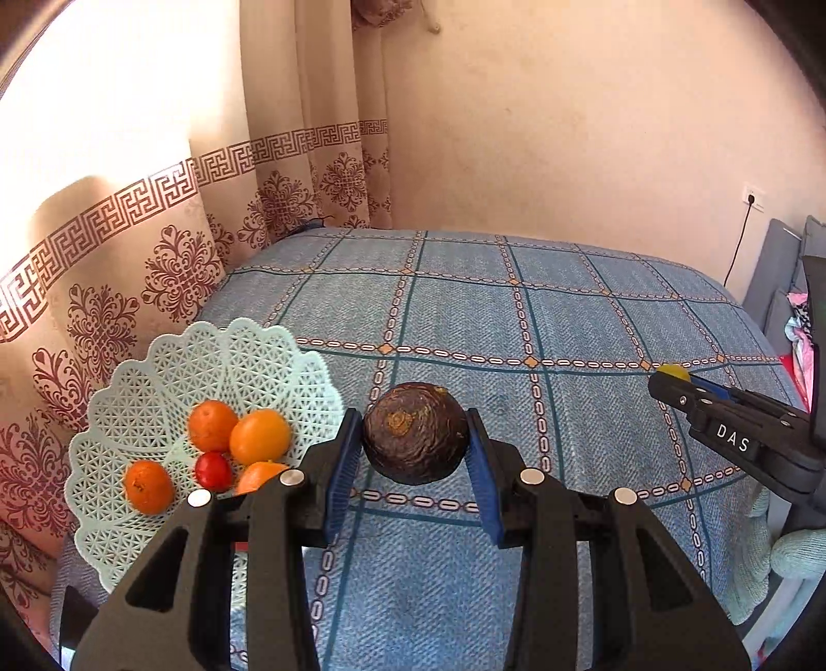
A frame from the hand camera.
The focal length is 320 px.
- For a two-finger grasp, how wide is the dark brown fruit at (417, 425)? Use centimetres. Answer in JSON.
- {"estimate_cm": 3.8}
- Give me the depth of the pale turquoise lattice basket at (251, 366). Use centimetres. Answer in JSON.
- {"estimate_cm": 22.3}
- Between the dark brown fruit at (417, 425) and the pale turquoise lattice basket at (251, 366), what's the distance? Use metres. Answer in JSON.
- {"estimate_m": 0.172}
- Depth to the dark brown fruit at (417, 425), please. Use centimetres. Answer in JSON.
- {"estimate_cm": 10.5}
